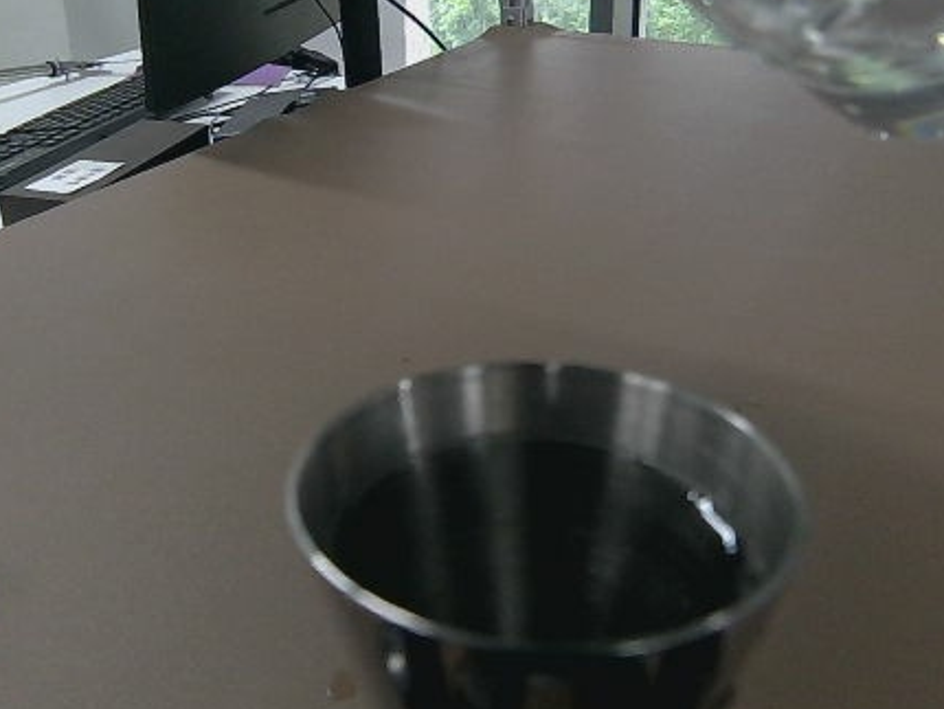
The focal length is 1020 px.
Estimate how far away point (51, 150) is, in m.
1.112
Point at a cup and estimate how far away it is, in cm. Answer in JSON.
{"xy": [556, 545], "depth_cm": 11.1}
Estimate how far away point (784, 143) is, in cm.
85.9
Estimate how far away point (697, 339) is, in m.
0.555
